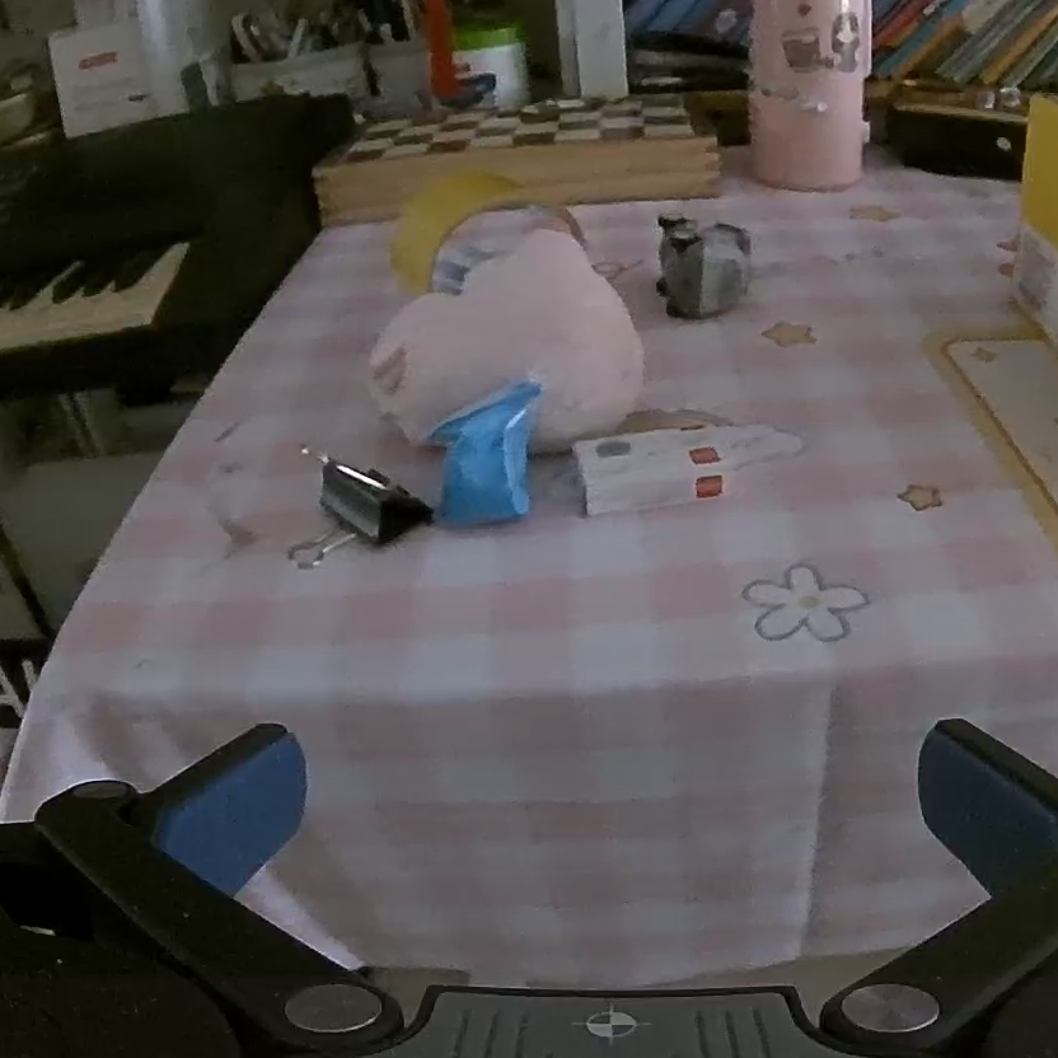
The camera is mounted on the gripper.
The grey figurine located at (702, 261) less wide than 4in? yes
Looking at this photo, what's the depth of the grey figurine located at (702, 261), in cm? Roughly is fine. approximately 45cm
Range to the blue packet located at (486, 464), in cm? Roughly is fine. approximately 33cm
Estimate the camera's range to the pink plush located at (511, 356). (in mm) approximately 340mm
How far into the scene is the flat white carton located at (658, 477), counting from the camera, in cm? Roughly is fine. approximately 34cm
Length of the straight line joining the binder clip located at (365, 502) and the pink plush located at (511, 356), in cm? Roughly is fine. approximately 7cm
